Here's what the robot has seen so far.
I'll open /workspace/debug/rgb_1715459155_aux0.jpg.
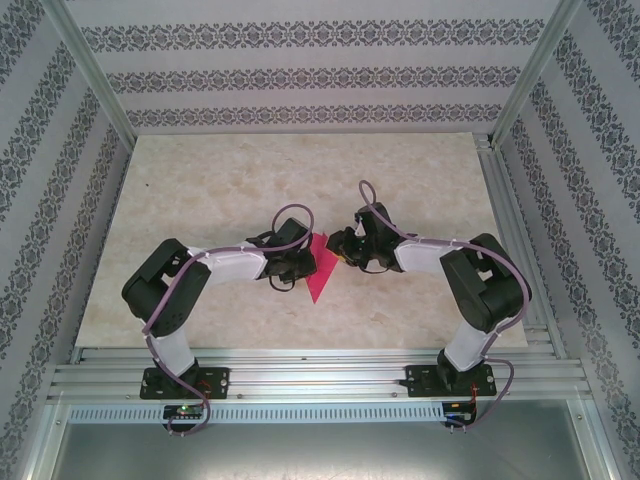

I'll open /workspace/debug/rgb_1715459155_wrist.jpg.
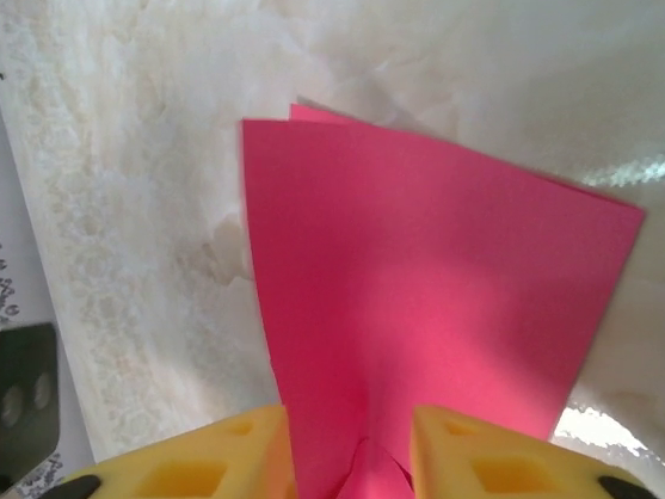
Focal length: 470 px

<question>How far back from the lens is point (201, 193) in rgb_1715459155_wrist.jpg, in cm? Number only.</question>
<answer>20.7</answer>
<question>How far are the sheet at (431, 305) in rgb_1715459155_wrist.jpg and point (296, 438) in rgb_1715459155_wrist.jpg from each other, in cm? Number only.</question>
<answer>6.6</answer>
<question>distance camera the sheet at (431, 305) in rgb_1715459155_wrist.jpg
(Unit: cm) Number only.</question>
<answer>11.6</answer>
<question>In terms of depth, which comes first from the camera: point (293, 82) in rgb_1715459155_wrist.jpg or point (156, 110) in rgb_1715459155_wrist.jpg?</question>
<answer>point (293, 82) in rgb_1715459155_wrist.jpg</answer>
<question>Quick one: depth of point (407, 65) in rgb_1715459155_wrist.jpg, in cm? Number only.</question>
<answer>11.0</answer>
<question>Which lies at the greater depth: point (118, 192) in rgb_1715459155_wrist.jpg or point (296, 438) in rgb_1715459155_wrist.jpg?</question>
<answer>point (118, 192) in rgb_1715459155_wrist.jpg</answer>
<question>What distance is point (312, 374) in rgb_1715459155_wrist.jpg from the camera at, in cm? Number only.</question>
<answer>14.7</answer>
